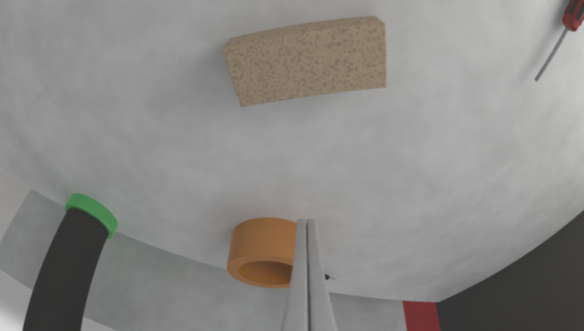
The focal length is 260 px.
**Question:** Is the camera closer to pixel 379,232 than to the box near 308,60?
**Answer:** no

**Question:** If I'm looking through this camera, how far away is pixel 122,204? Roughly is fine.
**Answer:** 29 cm

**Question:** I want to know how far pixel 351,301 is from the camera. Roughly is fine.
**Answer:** 65 cm

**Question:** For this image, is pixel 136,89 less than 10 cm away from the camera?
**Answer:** no

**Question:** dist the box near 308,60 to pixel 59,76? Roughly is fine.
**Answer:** 22 cm

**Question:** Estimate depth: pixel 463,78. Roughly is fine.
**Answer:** 17 cm

